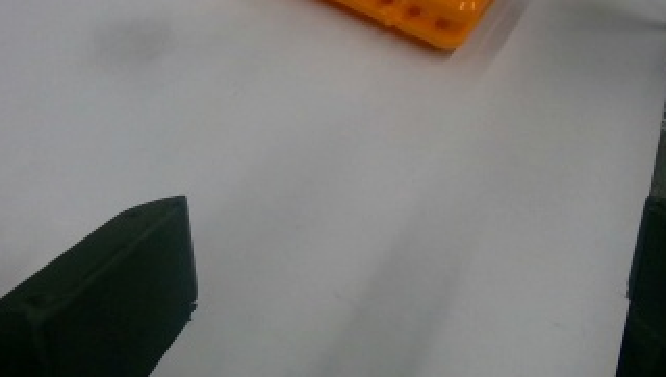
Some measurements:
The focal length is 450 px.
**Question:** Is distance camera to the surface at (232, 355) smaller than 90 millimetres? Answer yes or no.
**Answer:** No.

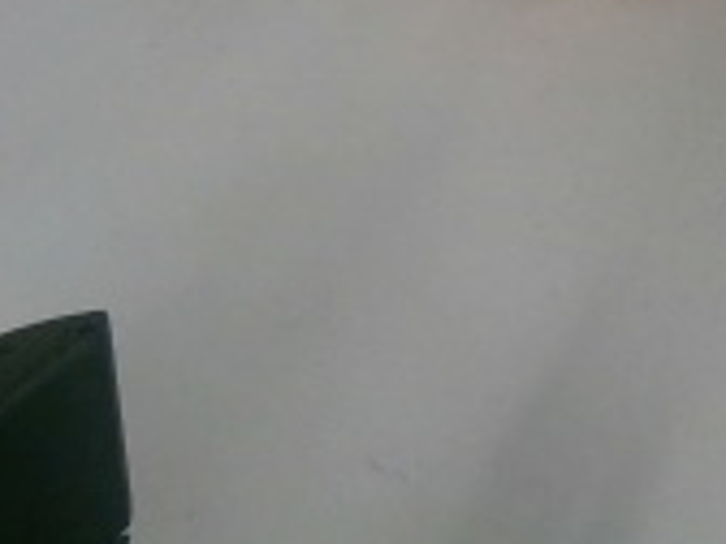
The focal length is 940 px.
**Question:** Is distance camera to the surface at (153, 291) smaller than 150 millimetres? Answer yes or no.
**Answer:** No.

